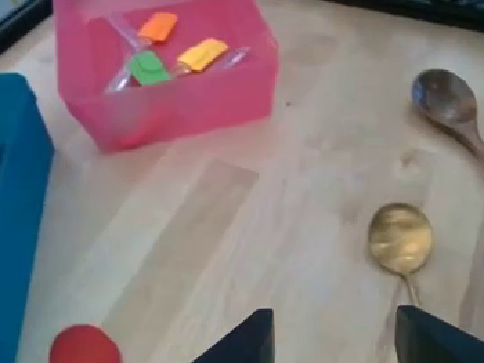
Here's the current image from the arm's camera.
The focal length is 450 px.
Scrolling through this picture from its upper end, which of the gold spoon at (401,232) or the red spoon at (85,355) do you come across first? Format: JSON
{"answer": "the gold spoon"}

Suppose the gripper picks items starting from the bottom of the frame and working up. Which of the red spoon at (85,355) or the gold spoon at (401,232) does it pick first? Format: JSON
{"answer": "the red spoon"}

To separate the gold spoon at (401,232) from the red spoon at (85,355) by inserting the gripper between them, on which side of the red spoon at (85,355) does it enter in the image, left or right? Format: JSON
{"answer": "right"}

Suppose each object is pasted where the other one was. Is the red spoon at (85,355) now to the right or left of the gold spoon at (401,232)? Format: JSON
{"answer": "right"}

